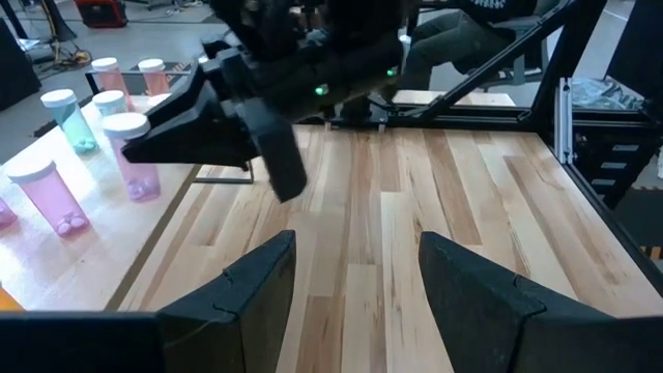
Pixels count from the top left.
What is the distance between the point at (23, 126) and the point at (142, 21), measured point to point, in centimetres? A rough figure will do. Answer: around 281 centimetres
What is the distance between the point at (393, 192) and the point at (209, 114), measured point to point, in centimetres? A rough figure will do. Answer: around 36 centimetres
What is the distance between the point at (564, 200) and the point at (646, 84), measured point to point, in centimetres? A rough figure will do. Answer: around 284 centimetres
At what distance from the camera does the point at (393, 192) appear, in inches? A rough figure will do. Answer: around 21 inches
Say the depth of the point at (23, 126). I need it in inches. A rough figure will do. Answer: around 92 inches
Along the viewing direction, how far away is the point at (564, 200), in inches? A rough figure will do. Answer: around 20 inches
